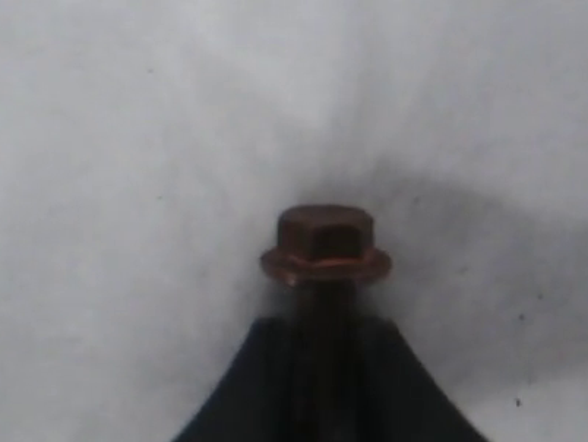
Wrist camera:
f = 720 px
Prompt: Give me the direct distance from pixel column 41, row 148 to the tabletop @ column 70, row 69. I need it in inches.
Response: 0.6 inches

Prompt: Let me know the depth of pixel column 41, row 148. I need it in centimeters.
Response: 13.4 centimeters

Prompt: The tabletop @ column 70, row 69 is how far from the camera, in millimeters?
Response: 132 millimeters

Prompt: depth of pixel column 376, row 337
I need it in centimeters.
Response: 10.7 centimeters

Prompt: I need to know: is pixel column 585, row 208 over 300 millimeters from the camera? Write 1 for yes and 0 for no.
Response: 0

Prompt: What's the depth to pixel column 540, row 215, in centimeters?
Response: 13.3 centimeters

